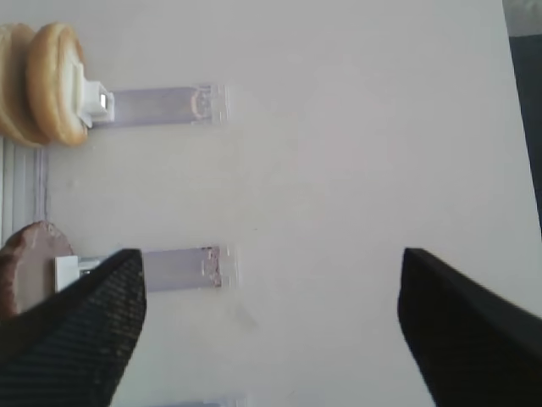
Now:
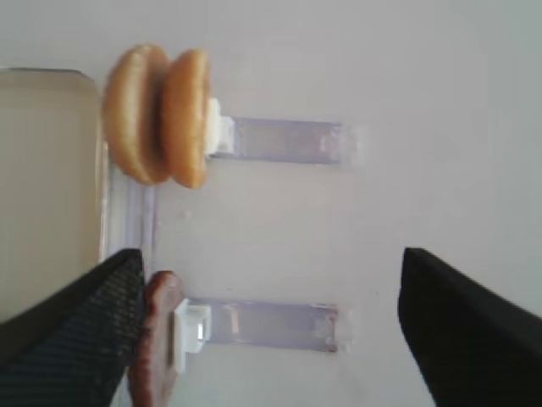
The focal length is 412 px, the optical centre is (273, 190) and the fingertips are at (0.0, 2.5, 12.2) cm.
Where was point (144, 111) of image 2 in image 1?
[8, 76]
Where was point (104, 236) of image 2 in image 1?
out of view
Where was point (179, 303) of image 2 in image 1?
[66, 256]
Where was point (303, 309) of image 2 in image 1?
[189, 251]
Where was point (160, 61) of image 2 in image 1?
[26, 34]
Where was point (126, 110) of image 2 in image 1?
out of view
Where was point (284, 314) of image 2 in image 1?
[172, 259]
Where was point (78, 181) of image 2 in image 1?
out of view
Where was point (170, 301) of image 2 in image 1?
[49, 248]
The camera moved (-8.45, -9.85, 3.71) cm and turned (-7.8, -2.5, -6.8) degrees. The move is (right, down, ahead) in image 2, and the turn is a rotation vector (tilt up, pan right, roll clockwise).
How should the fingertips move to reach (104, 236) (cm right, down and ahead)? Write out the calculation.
Same point in image 1: out of view, so can't triangulate
Depth by eye ≈ 33.5 cm
Right of the camera = (x - centre x) * depth / focal length = (104 - 273) * 33.5 / 412 = -13.7 cm
Down from the camera = (y - centre y) * depth / focal length = (236 - 190) * 33.5 / 412 = 3.7 cm
Offset = (right, down, depth) - fingertips = (-13.7, 3.7, 33.5) - (0.0, 2.5, 12.2) = (-13.7, 1.2, 21.3) cm
Between the fingers? no
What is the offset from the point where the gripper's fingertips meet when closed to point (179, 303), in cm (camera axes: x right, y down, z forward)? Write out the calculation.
Same point in image 1: (66, 256)
Lens distortion: small
Corrected for the turn = (66, 256) rotated by (7.8, 2.5, 6.8) degrees = (87, 176)
Shift in y = 176 - 303 = -127 px
Pixels from centre = 176 - 190 = -14 px
Depth = (focal length * move down - pixels from centre * move ahead) / shift = (412 * (-9.85) - (-14) * 3.71) / (-127) = (-4058.2 - (-51.94)) / (-127) = -4006.26 / (-127) = 31.5 cm
Right of the camera = (x - centre x) * depth / focal length = (179 - 273) * 31.5 / 412 = -7.2 cm
Down from the camera = (y - centre y) * depth / focal length = (303 - 190) * 31.5 / 412 = 8.6 cm
Offset = (right, down, depth) - fingertips = (-7.2, 8.6, 31.5) - (0.0, 2.5, 12.2) = (-7.2, 6.1, 19.3) cm
Between the fingers? no
